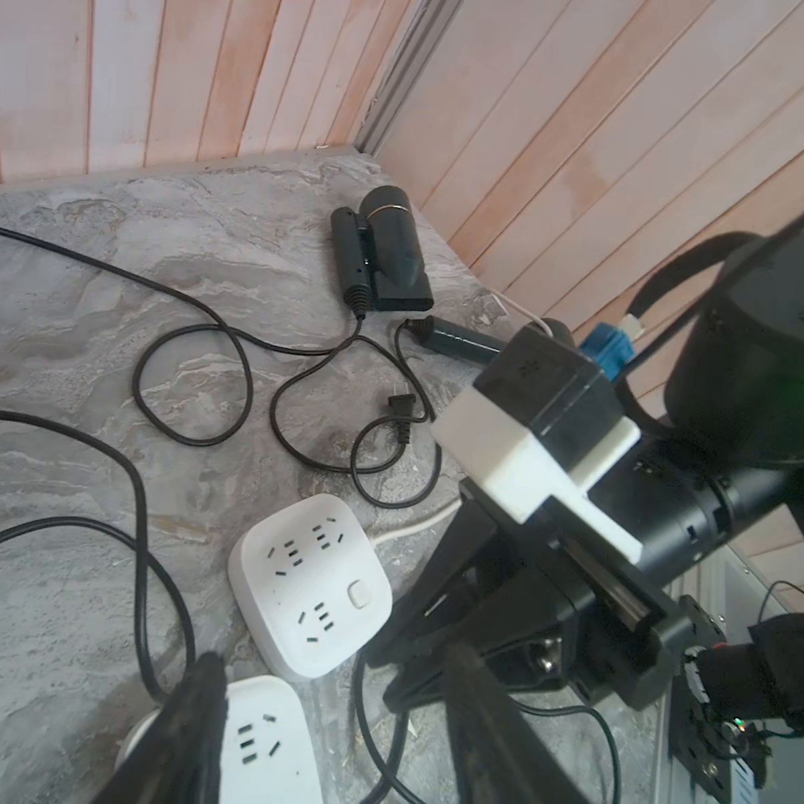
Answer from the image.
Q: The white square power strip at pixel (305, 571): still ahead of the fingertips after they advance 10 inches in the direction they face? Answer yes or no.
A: No
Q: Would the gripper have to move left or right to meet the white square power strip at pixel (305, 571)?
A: Left
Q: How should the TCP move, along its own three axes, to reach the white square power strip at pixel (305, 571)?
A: Left by 0.8 inches, then down by 5.2 inches, then forward by 6.1 inches
